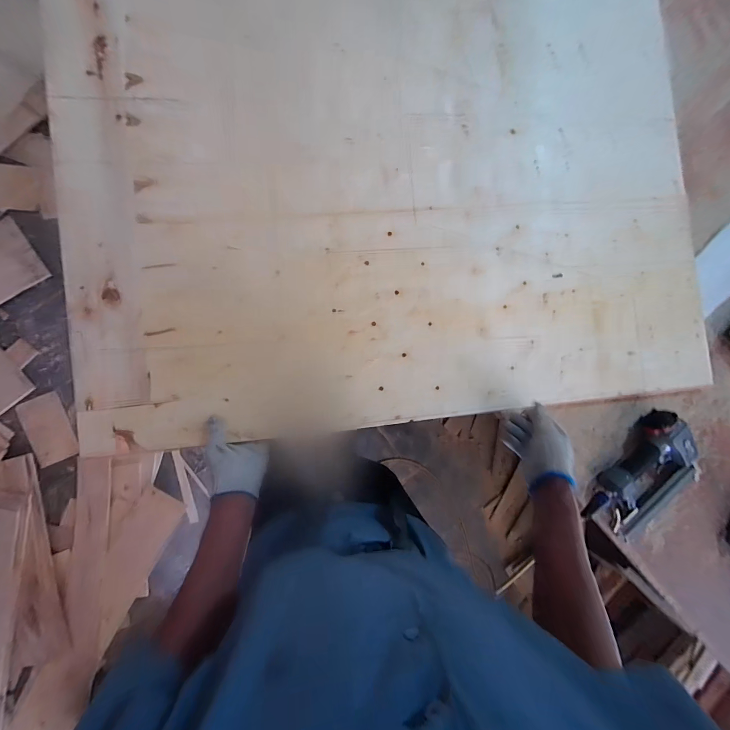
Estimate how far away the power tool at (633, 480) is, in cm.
64.4
